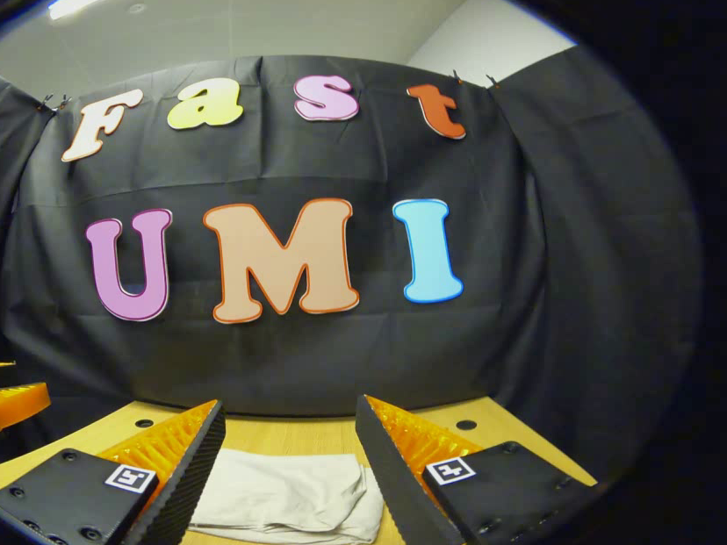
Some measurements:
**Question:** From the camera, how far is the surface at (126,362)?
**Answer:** Approx. 51.6 cm

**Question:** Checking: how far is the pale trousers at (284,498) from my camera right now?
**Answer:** Approx. 32.5 cm

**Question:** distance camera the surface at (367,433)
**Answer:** Approx. 12.7 cm

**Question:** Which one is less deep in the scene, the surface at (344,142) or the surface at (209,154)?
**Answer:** The surface at (209,154)

